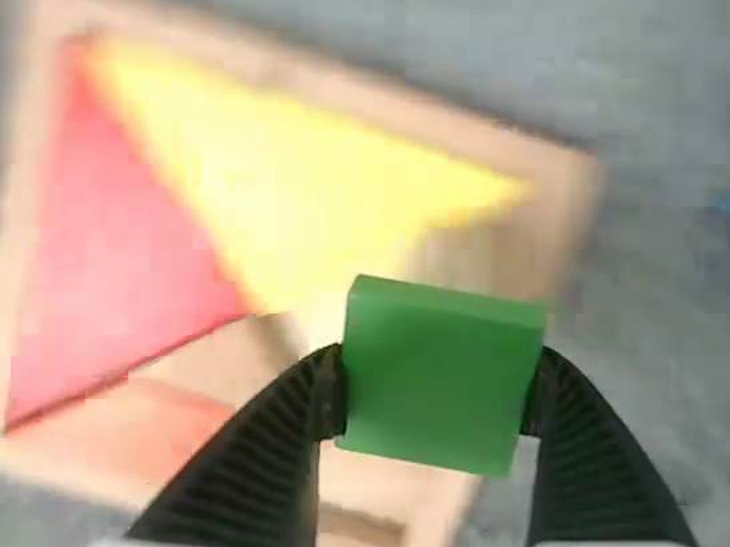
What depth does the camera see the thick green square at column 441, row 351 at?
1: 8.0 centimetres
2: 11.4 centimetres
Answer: 2
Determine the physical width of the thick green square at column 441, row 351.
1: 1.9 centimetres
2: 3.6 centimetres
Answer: 2
